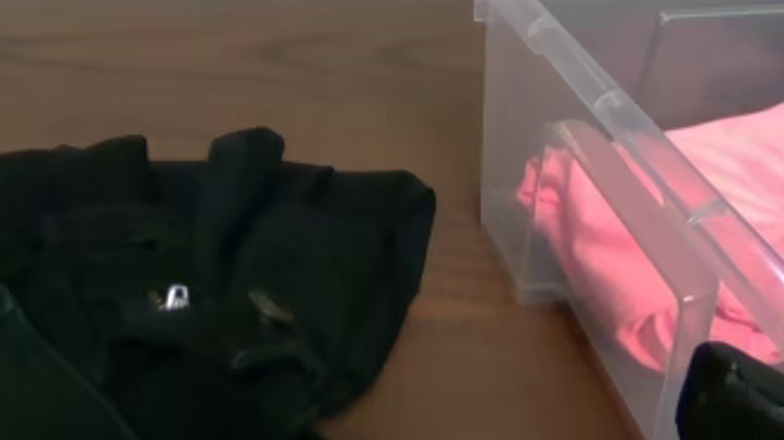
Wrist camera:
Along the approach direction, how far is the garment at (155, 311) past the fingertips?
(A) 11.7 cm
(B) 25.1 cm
A
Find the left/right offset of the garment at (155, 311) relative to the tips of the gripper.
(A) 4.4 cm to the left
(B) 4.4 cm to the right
A
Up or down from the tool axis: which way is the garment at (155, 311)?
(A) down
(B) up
A
